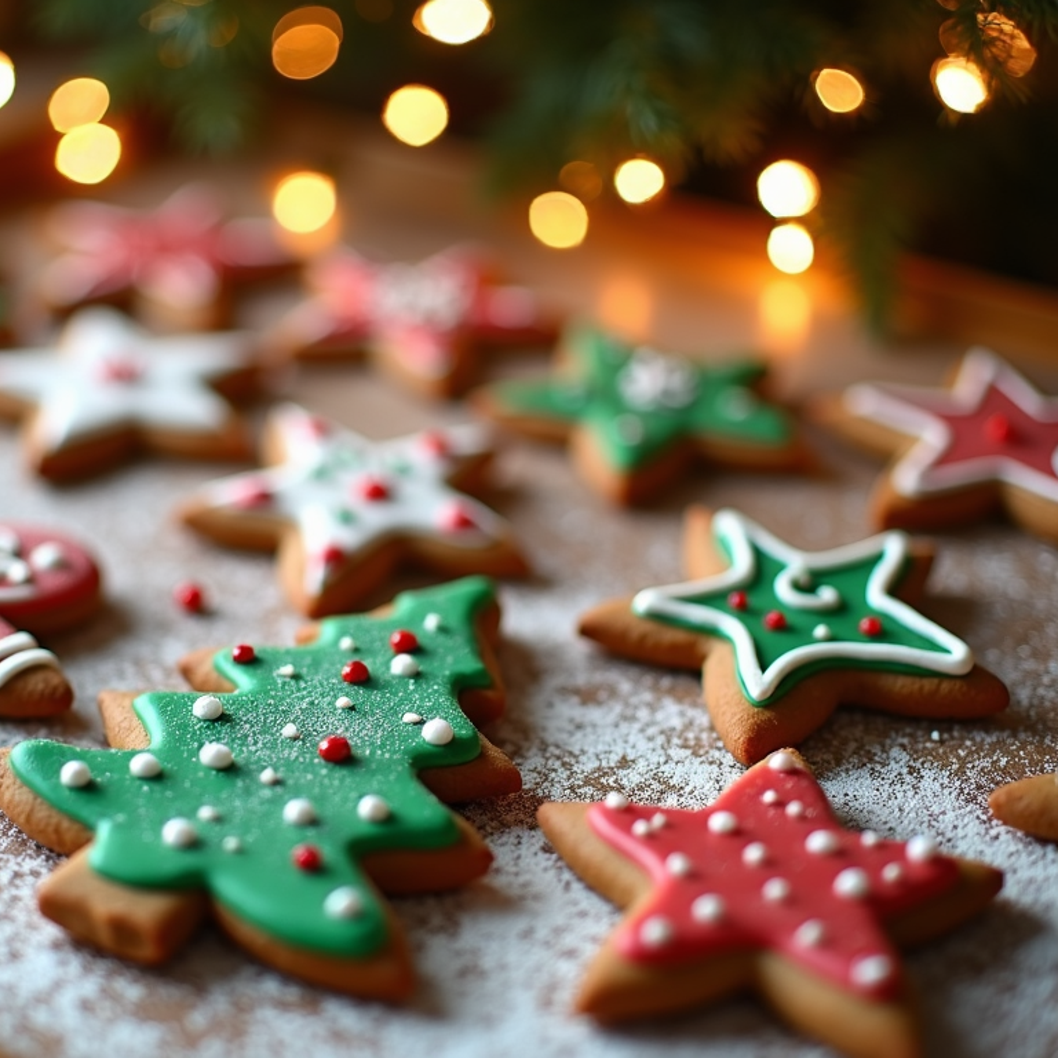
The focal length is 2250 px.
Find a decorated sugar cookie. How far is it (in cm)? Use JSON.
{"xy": [278, 795], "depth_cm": 37.5}
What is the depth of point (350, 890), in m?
0.358
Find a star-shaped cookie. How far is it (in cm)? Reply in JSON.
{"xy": [799, 635], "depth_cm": 41.1}
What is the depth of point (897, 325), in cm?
52.2
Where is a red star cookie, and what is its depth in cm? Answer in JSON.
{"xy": [411, 317], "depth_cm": 51.6}
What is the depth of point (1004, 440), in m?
0.464
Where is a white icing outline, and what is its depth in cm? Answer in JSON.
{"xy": [796, 564], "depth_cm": 42.6}
